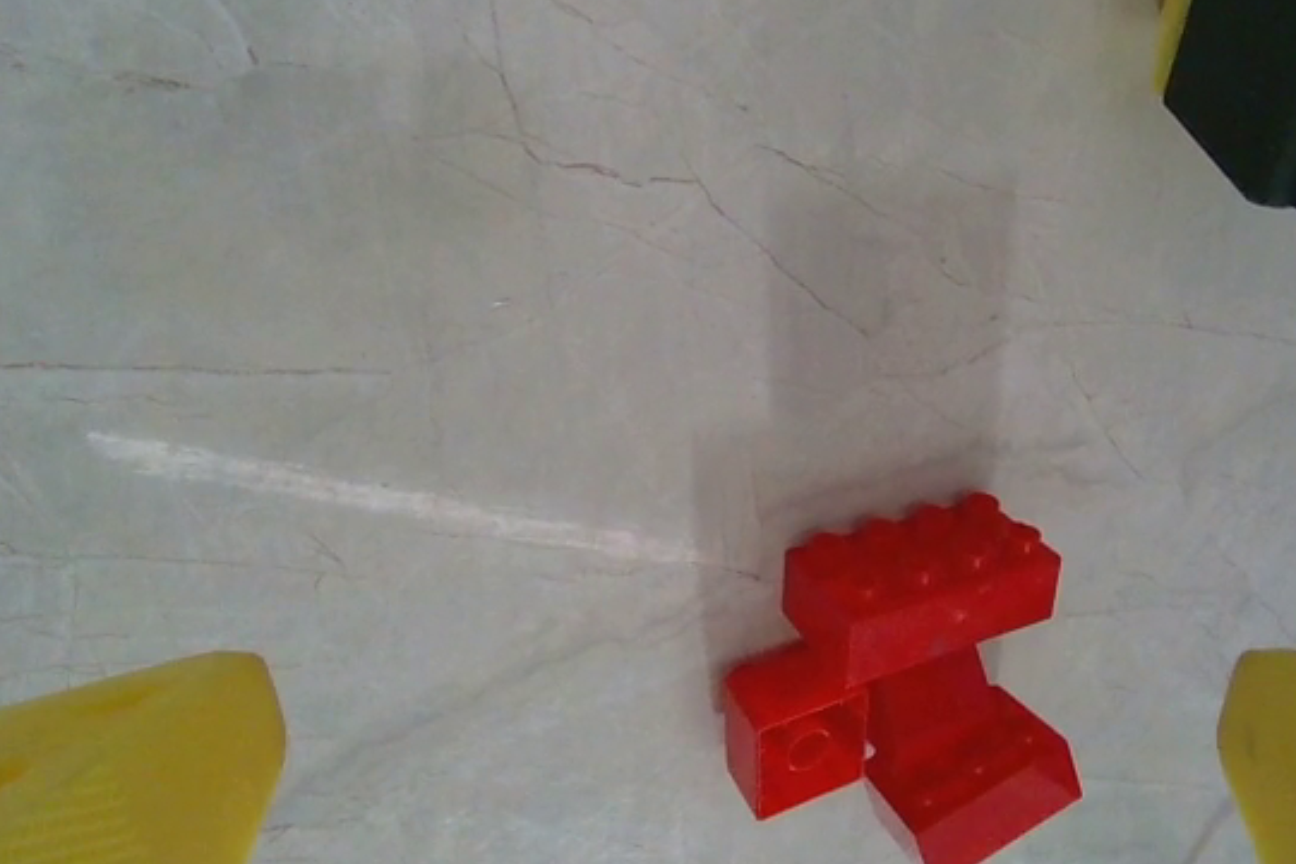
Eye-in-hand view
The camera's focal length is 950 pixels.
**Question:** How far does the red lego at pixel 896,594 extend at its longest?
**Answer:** That's around 0.065 meters.

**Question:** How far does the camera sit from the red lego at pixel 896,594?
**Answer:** The camera is 0.223 meters from the red lego at pixel 896,594.

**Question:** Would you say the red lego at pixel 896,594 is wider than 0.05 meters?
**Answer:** No

